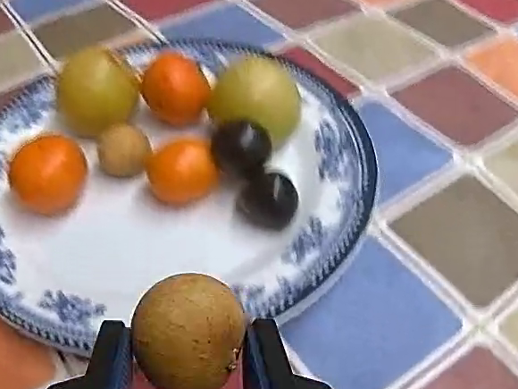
If a visual-servo error is the orange fruit at (x=46, y=167)'s pixel position minus the tan round fruit at (x=190, y=325)'s, does the x part of that error point left or right? Answer in JSON.
=> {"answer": "left"}
If the orange fruit at (x=46, y=167) were pushed straight toward the tan round fruit at (x=190, y=325), which way would it move from the camera's view, right or left? Answer in JSON.
=> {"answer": "right"}
If a loop walks image rows from top to bottom, which of the tan round fruit at (x=190, y=325) or the orange fruit at (x=46, y=167) does it hit last? Answer in JSON.
=> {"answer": "the tan round fruit"}
If rows were numbered upward starting from the bottom edge, which of the orange fruit at (x=46, y=167) or the tan round fruit at (x=190, y=325) would be in a lower-numbered row? Answer in JSON.
=> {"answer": "the tan round fruit"}
